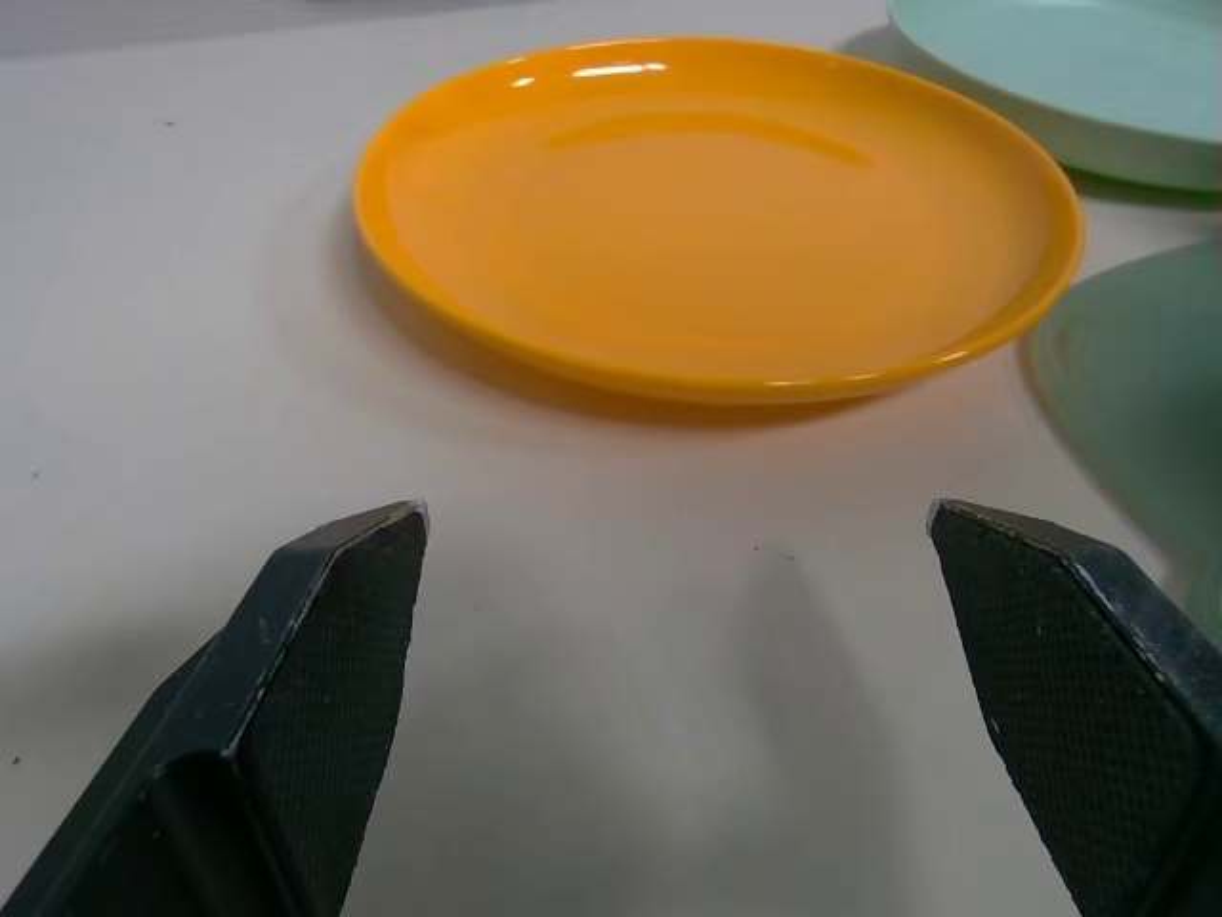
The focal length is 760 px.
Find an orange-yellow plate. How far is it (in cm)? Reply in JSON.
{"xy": [716, 213], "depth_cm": 22.9}
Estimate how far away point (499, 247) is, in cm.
21.1
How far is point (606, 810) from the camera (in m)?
0.110
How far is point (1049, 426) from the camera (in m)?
0.170
